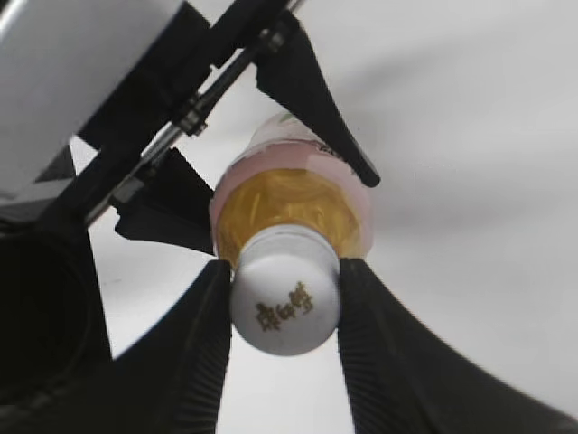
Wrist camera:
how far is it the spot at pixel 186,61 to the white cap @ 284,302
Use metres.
0.085
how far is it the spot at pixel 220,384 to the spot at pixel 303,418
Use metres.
0.246
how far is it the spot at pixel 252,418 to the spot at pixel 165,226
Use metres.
0.205
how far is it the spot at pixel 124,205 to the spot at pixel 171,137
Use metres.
0.034
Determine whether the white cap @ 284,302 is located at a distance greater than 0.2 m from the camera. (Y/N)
N
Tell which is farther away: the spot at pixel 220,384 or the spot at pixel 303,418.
spot at pixel 303,418
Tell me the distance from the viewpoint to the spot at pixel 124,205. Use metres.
0.181
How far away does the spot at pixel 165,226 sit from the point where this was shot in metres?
0.183
